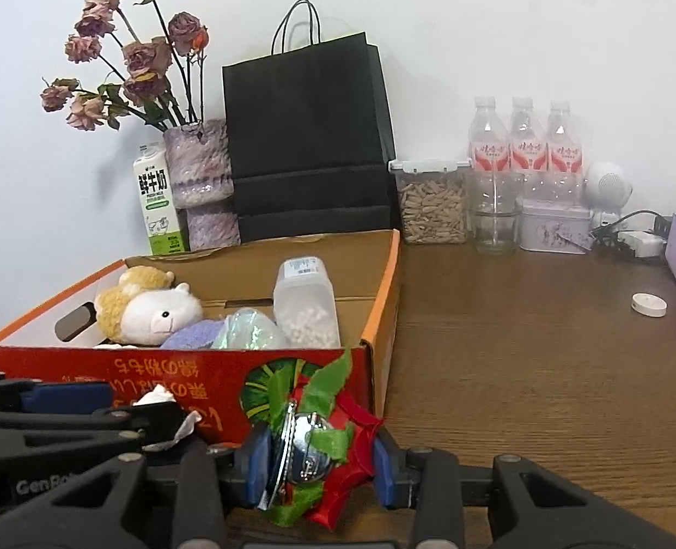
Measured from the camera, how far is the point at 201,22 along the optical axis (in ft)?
2.201

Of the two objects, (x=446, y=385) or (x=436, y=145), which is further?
(x=436, y=145)

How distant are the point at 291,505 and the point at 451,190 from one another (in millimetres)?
526

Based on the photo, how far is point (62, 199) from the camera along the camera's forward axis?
0.931m

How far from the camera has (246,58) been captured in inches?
26.83

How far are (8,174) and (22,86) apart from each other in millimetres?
301

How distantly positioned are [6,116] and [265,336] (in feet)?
4.338

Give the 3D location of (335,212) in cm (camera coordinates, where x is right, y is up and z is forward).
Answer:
(-0.4, 9.6, 62.0)

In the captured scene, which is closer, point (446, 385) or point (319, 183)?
point (446, 385)

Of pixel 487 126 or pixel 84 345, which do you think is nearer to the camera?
pixel 84 345

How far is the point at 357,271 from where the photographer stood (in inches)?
16.03

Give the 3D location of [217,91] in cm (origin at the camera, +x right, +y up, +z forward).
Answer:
(-23.0, 36.9, 71.8)

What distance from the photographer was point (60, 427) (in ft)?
0.335

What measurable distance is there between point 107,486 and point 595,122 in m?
0.752

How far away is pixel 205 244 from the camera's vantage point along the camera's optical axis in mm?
708

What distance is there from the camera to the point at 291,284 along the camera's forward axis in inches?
11.40

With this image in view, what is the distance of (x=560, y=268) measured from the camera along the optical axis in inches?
17.87
